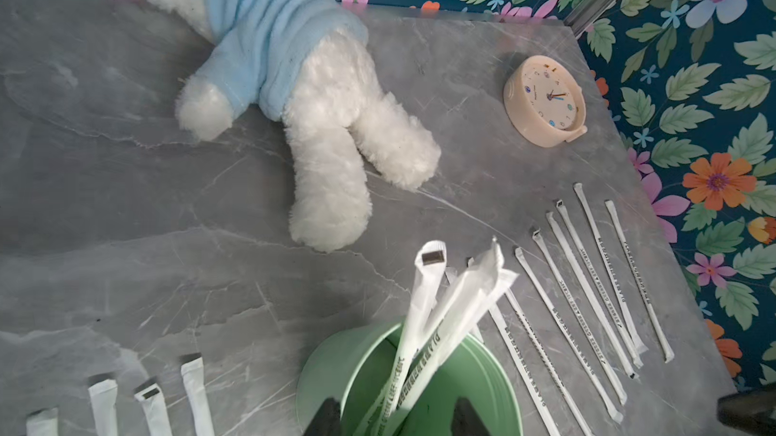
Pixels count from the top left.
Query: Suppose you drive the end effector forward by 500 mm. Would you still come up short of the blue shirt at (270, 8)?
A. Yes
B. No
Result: B
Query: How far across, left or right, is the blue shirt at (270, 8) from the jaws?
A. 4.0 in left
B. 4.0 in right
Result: A
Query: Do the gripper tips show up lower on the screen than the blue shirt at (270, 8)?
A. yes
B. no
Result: A
